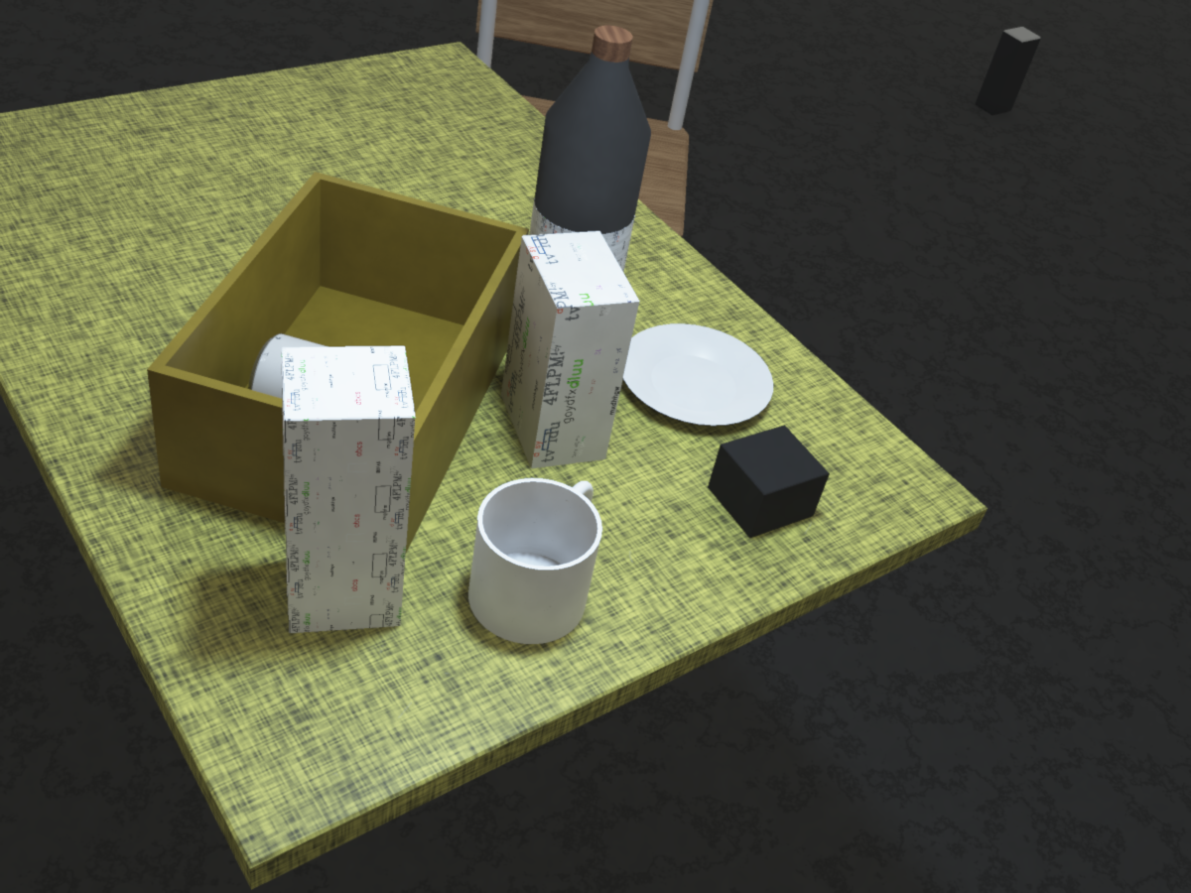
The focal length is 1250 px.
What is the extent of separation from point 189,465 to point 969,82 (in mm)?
3470

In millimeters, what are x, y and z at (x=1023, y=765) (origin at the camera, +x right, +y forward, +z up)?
(687, 2013, -512)

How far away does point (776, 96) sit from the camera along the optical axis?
361.7 centimetres

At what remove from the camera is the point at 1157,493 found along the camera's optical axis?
8.412ft

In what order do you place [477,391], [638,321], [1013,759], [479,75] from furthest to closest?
[1013,759] > [479,75] > [638,321] > [477,391]

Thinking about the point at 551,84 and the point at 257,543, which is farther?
the point at 551,84

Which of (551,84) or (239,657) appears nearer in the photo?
(239,657)

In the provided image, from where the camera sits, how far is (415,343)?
114.9 centimetres

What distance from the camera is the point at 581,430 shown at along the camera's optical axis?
1.043 m

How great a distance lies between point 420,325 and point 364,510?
378mm

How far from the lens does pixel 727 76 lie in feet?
12.020

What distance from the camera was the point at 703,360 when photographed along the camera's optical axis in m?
1.194

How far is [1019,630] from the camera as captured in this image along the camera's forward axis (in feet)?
7.307

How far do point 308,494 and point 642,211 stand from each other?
685mm

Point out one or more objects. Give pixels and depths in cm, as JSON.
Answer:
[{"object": "mug", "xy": [540, 540], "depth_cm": 97.1}, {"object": "box", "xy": [345, 484], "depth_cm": 80.5}]

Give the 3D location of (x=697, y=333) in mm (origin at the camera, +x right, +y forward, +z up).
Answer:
(98, 1207, 108)

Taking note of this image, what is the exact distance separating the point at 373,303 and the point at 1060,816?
4.601ft

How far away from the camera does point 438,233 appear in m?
1.120
